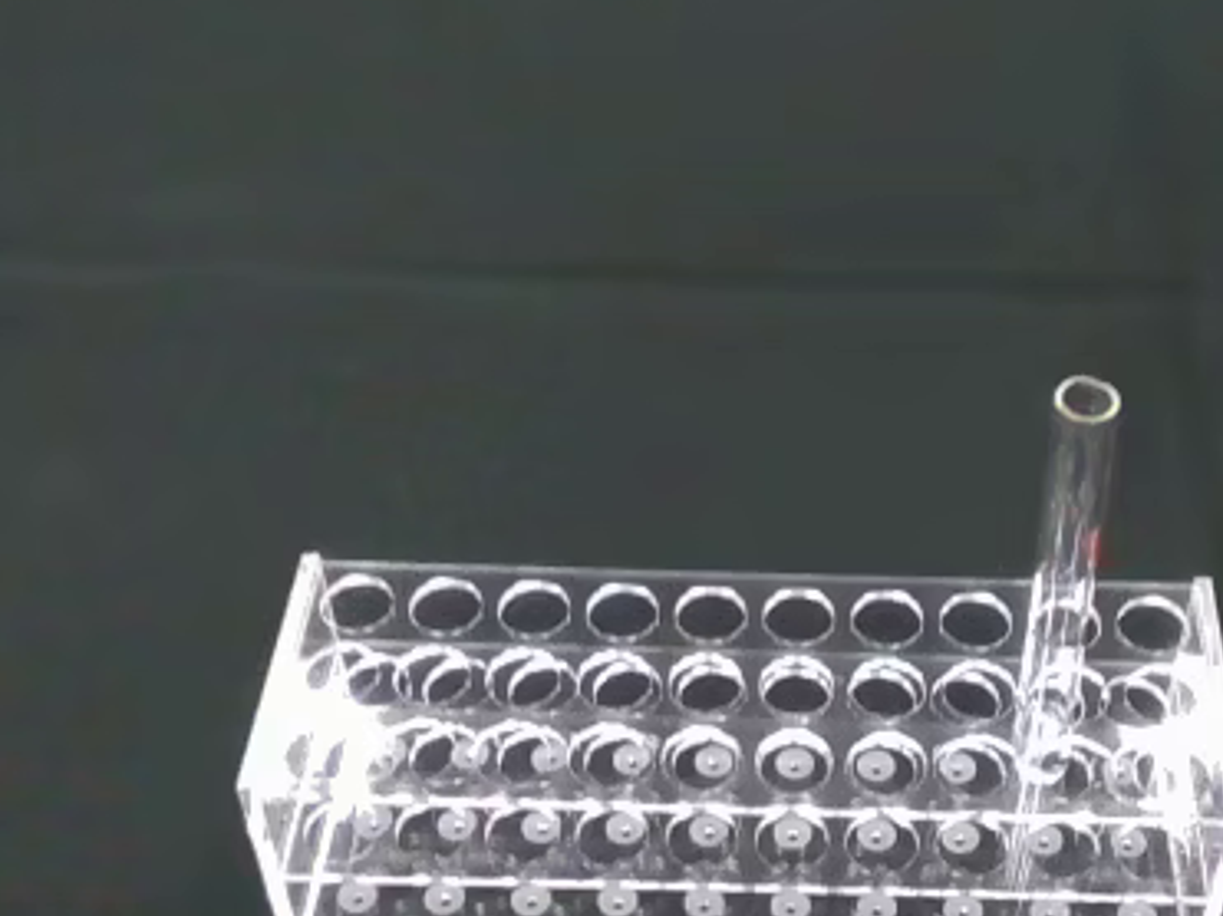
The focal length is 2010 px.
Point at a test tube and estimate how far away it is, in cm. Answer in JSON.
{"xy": [1089, 406], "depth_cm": 49.7}
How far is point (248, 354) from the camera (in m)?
0.719
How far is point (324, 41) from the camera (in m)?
0.858
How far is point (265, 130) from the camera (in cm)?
81.4
